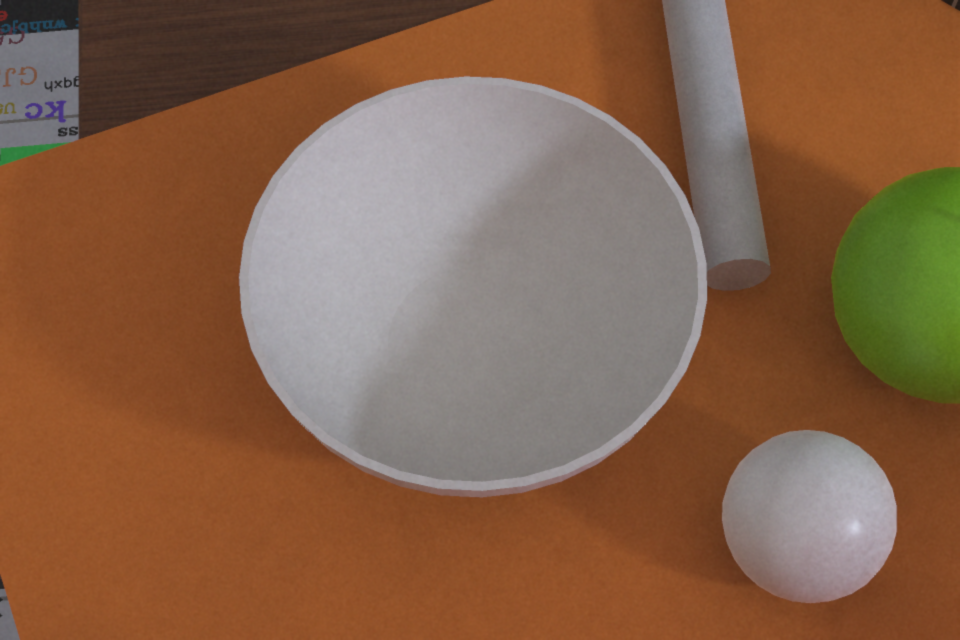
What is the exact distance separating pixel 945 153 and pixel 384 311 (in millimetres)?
229

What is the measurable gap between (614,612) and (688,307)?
4.20 inches

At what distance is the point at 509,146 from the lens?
0.59 meters

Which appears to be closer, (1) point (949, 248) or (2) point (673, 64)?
(1) point (949, 248)

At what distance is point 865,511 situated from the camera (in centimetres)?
51.1

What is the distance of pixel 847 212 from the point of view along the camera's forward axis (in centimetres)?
62.1

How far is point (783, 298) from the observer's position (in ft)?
1.98

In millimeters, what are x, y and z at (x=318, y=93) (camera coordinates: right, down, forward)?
(-64, -90, 643)

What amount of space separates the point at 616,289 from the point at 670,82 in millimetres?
106

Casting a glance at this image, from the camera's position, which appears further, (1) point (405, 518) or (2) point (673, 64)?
(2) point (673, 64)

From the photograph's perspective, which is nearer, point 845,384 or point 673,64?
point 845,384

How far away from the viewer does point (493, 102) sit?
581 millimetres

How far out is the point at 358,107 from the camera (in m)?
0.57

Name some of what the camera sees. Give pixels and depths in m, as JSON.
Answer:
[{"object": "ball", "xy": [809, 516], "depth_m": 0.509}]

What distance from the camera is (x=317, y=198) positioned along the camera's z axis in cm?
57.8

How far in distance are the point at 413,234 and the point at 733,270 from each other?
0.389 feet

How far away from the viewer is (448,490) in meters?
0.51

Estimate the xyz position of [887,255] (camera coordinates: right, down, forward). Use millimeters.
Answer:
(135, -21, 538)
